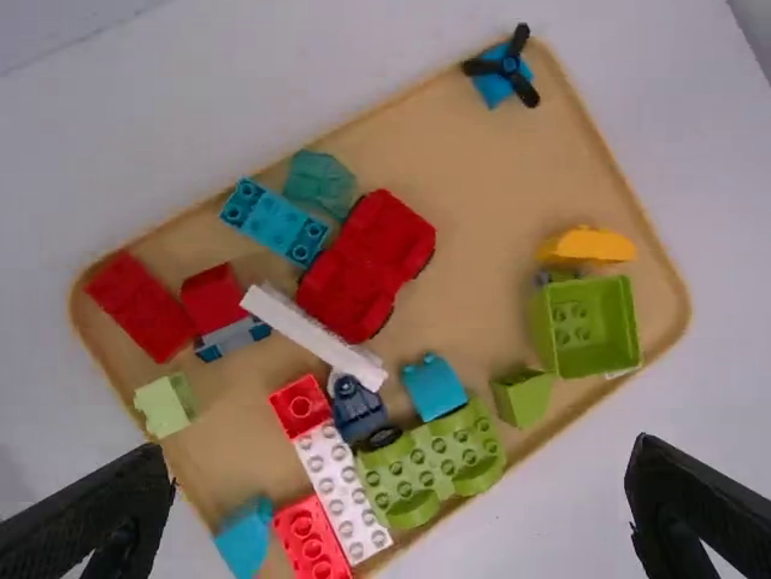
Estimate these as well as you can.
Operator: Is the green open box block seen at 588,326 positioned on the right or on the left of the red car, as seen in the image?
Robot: Right
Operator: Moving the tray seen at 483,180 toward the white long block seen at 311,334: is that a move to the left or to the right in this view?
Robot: Left
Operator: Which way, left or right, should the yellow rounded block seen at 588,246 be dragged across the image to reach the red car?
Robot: Left
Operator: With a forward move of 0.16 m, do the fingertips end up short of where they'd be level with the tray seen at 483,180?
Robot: Yes
